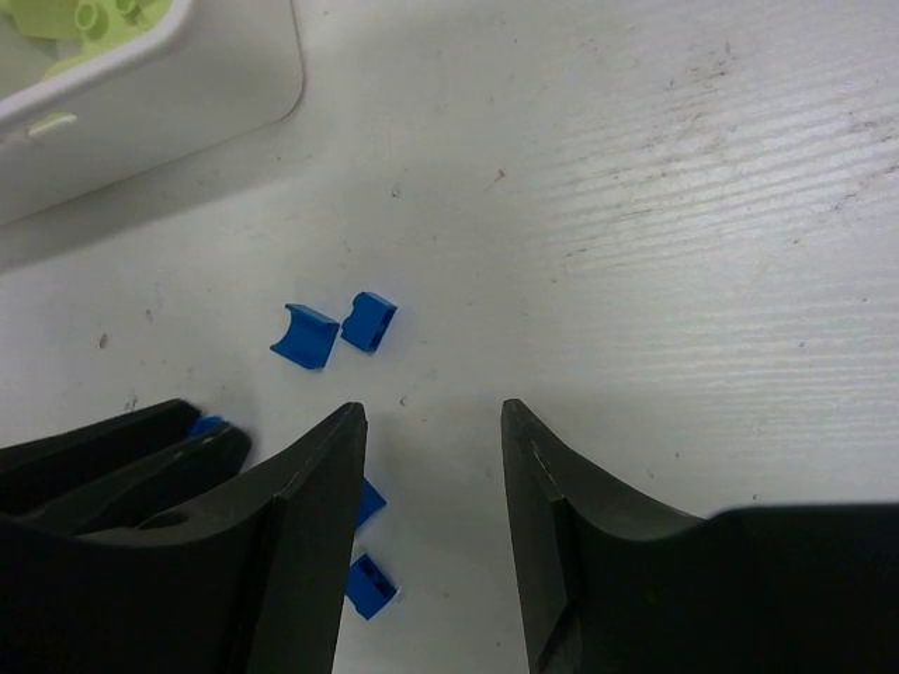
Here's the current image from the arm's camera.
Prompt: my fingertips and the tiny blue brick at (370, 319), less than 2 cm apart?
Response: no

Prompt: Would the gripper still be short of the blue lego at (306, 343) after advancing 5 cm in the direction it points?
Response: no

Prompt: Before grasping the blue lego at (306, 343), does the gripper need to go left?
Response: yes

